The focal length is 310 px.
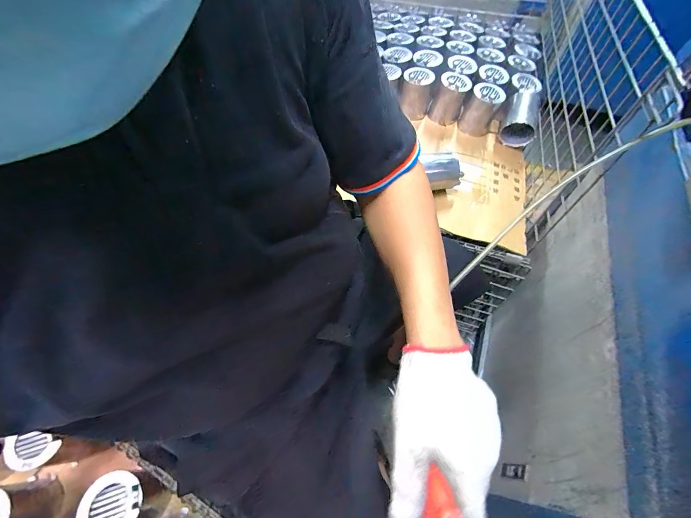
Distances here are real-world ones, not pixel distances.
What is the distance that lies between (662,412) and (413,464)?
0.934 feet

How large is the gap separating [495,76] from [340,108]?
0.844m

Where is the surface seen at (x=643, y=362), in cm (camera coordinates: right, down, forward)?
(36.2, 12.5, 37.5)

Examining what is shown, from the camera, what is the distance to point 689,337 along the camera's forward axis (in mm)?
317

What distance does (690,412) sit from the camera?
0.292 meters

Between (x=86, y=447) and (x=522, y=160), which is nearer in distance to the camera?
(x=86, y=447)

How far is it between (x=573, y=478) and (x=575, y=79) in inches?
31.58

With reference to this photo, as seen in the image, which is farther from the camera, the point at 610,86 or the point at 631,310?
the point at 610,86

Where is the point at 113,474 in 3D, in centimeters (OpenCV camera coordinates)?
(-36.6, 34.1, 48.7)

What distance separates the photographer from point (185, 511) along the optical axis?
21.66 inches

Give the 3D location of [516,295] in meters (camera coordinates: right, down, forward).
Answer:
(0.463, 0.100, 0.837)

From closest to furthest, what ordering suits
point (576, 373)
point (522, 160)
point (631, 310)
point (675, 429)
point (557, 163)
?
1. point (675, 429)
2. point (631, 310)
3. point (576, 373)
4. point (557, 163)
5. point (522, 160)

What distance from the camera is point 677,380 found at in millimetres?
319

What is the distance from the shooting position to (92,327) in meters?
0.204

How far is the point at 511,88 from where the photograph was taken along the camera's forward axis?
0.896 meters

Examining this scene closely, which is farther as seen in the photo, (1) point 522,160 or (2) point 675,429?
(1) point 522,160

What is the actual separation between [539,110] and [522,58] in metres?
0.209

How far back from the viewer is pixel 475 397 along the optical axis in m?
0.292

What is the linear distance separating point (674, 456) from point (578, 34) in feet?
2.961

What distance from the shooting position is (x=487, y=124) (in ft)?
3.110

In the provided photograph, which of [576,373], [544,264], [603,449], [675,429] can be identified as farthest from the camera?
[544,264]

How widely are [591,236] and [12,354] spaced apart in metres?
0.798

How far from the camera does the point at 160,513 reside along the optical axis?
54.2cm
